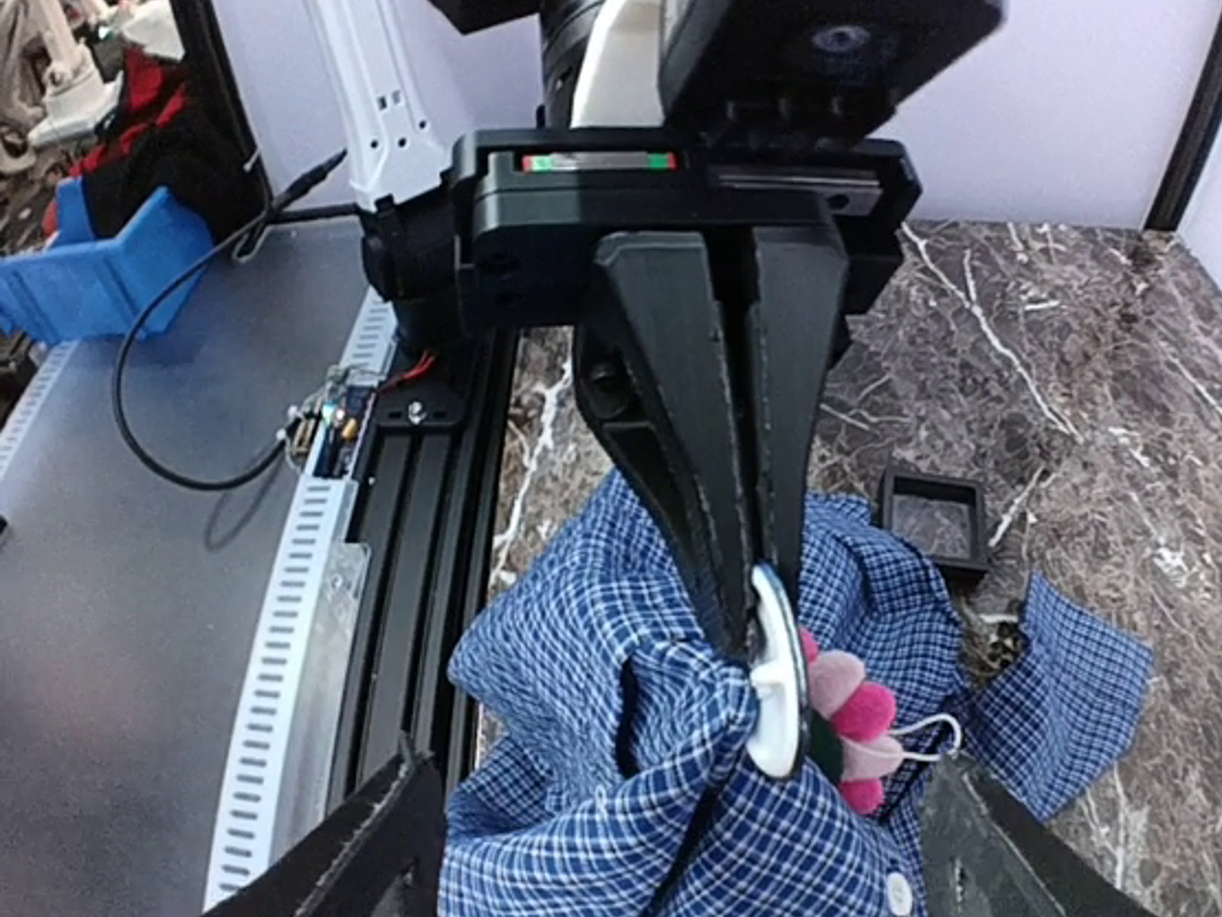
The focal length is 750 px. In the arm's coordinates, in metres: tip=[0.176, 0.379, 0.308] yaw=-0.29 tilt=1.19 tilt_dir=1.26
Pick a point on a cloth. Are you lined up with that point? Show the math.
Cloth: pixel (618, 814)
Spot straight below the gripper: (673, 861)
Gap right in the picture ≈ -0.012 m
Gap up in the picture ≈ 0.009 m
Picture right, in the arm's axes = (cos(yaw), sin(yaw)) = (cos(-0.29), sin(-0.29)) = (0.958, -0.286)
Picture up, in the arm's axes = (-sin(yaw), cos(yaw)) = (0.286, 0.958)
Move = gap right × picture right + gap up × picture up = -0.012 × (0.958, -0.286) + 0.009 × (0.286, 0.958) = (-0.009, 0.012) m
Target = tip + move = (0.176, 0.379) + (-0.009, 0.012) = (0.167, 0.391) m
Length of the move = √((-0.009)² + 0.012²) = 0.015 m
Lined up (within 0.02 m)? 0.015 < 0.02, so yes
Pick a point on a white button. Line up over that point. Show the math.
White button: pixel (902, 896)
Spot straight below the gripper: (673, 861)
Gap right in the picture ≈ 0.062 m
Gap up in the picture ≈ -0.005 m
Picture right, in the arm's axes = (cos(yaw), sin(yaw)) = (cos(-0.29), sin(-0.29)) = (0.958, -0.286)
Picture up, in the arm's axes = (-sin(yaw), cos(yaw)) = (0.286, 0.958)
Move = gap right × picture right + gap up × picture up = 0.062 × (0.958, -0.286) + (-0.005) × (0.286, 0.958) = (0.058, -0.023) m
Target = tip + move = (0.176, 0.379) + (0.058, -0.023) = (0.234, 0.356) m
Length of the move = √(0.058² + (-0.023)²) = 0.062 m
Lined up to begin with (within 0.02 m)? 0.062 ≥ 0.02, so no
